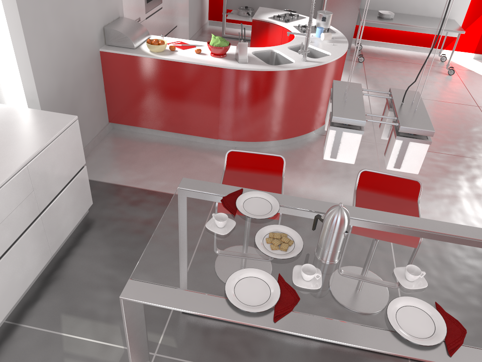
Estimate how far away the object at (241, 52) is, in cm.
397.2
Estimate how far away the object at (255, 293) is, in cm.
161.5
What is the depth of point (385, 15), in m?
6.628
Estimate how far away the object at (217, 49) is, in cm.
406.9
